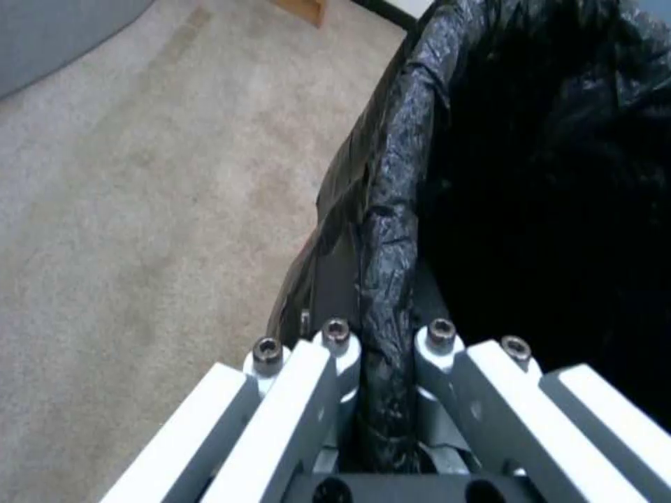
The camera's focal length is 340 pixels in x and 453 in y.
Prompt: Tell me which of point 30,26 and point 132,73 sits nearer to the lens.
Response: Point 30,26

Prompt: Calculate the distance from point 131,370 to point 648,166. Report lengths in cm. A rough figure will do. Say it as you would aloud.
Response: Forty-eight centimetres

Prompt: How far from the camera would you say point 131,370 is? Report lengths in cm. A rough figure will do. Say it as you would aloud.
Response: Thirty-nine centimetres

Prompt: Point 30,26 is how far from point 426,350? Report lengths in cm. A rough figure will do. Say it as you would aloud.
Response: Seventy-one centimetres

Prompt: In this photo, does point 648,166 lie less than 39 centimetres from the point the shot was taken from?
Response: Yes

